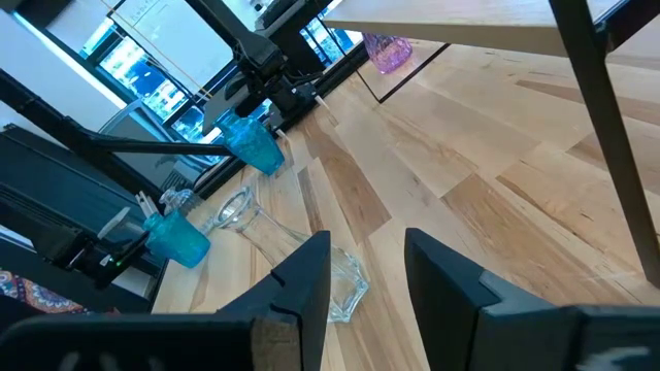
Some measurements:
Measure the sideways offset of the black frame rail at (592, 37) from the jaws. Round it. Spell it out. Six centimetres to the right.
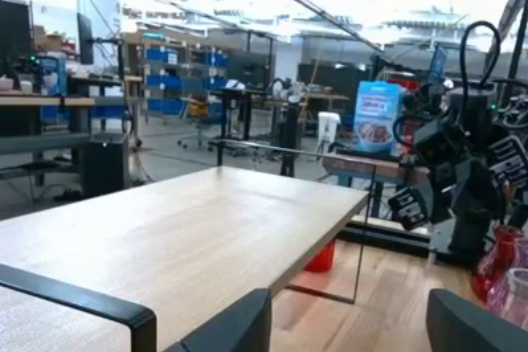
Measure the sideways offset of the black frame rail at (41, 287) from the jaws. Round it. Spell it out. Ten centimetres to the left.
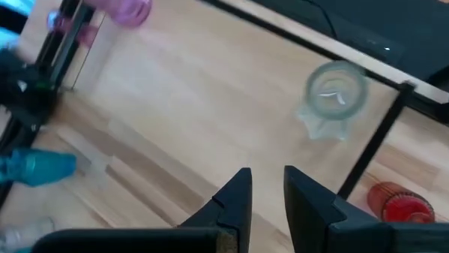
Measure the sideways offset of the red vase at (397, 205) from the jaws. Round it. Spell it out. Eighteen centimetres to the right.
